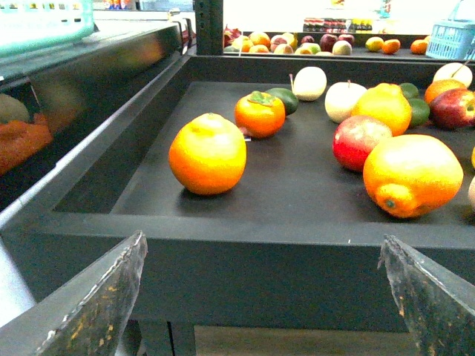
For the knobbly orange citrus at (206, 153), what's the left/right correction for the gripper (cm)? Tell me briefly.

Estimate: 4.0 centimeters left.

The gripper needs to line up with the red fruit at (360, 133); what side-to-side move does that take (cm)? Tell me briefly.

Something like 15.0 centimeters right.

